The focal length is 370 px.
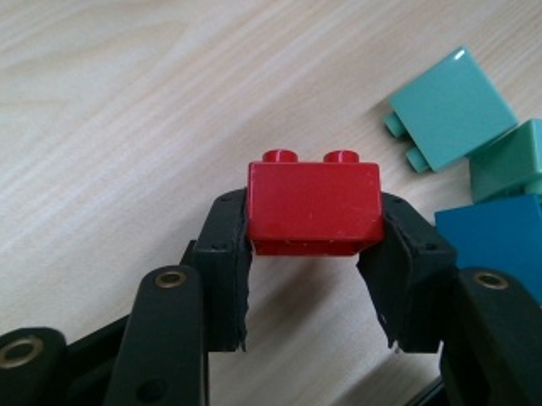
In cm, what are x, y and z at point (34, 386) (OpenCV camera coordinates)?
(-3.2, 2.5, 5.0)

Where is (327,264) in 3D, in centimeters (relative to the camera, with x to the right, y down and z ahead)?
(1.9, 2.1, 12.5)

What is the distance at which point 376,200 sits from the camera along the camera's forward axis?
8.8 cm

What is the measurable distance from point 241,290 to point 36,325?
0.241 feet

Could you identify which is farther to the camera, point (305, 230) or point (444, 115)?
point (444, 115)

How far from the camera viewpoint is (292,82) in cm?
14.6

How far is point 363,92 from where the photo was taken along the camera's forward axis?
14.8 centimetres

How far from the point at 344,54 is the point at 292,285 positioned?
0.097 meters

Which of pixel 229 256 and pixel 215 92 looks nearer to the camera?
pixel 229 256

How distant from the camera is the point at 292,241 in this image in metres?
0.088

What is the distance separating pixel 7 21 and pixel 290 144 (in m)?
0.119

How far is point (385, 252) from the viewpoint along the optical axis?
3.37 inches

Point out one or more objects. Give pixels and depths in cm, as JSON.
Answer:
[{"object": "small red two-stud plastic brick", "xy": [312, 207], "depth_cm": 8.7}]

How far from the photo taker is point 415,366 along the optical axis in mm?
117

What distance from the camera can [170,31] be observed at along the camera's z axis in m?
0.148

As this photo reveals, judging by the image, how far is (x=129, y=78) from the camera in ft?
0.458

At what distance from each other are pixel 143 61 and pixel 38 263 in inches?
3.22

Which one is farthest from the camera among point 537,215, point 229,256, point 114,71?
point 114,71
